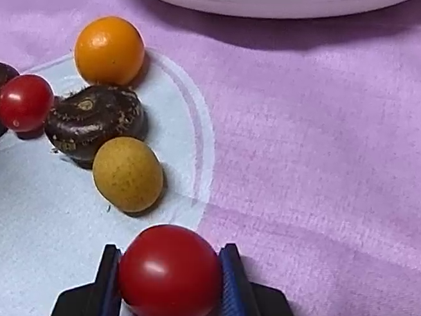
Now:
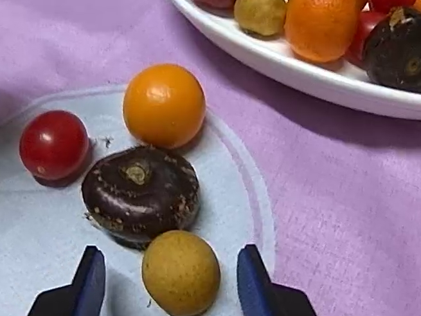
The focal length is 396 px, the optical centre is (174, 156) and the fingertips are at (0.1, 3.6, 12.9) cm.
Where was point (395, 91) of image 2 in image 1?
out of view
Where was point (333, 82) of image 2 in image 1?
out of view
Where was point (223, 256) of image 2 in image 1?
[169, 159]
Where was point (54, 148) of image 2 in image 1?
[23, 103]
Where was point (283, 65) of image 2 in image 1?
out of view
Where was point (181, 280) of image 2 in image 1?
[119, 171]
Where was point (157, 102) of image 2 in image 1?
[97, 47]
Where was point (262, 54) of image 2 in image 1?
out of view
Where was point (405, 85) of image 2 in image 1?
out of view
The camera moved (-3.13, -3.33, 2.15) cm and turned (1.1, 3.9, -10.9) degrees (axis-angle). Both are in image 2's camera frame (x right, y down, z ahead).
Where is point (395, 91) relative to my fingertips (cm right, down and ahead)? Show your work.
Match in image 1: out of view, so can't triangulate
Depth by eye ≈ 13.6 cm
Right of the camera ≈ 8.7 cm
Down from the camera ≈ -2.5 cm
Offset = (right, down, depth) - fingertips = (8.7, -2.5, 13.6) - (0.1, 3.6, 12.9) = (8.6, -6.1, 0.7) cm
If I closed now, would that point be between the fingertips? no
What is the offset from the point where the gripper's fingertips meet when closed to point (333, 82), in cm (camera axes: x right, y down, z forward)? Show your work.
Match in image 1: out of view, so can't triangulate
Depth by eye ≈ 14.3 cm
Right of the camera ≈ 6.2 cm
Down from the camera ≈ -2.9 cm
Offset = (right, down, depth) - fingertips = (6.2, -2.9, 14.3) - (0.1, 3.6, 12.9) = (6.1, -6.5, 1.4) cm
If I closed now, would that point be between the fingertips? no
